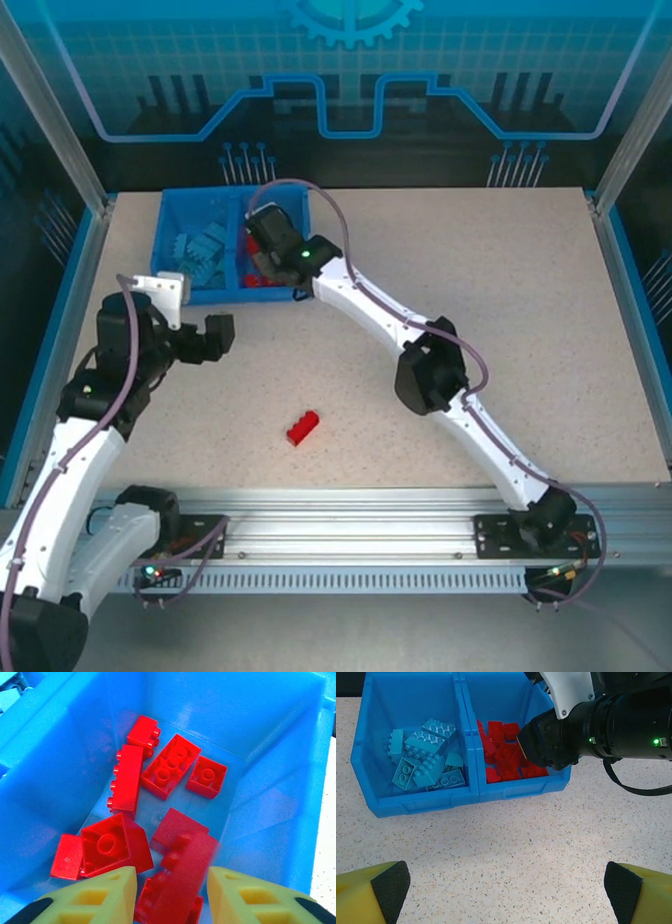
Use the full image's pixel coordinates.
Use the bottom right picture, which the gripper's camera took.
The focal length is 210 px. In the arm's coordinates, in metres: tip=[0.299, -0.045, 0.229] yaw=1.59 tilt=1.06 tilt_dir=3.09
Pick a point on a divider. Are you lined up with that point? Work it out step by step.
Divider: pixel (465, 735)
Where the gripper would land if lowered straight down: (485, 911)
Error right in the image ≈ -0.047 m
Error up in the image ≈ 0.208 m
Image right, in the arm's axes = (cos(yaw), sin(yaw)) = (cos(1.59), sin(1.59)) = (-0.019, 1.000)
Image up, in the arm's axes = (-sin(yaw), cos(yaw)) = (-1.000, -0.019)
Move = error right × image right + error up × image up = -0.047 × (-0.019, 1.000) + 0.208 × (-1.000, -0.019) = (-0.207, -0.051) m
New position = tip + move = (0.299, -0.045) + (-0.207, -0.051) = (0.092, -0.096) m
Distance to move = √((-0.207)² + (-0.051)²) = 0.213 m
Lined up (within 0.02 m)? 0.213 ≥ 0.02, so no
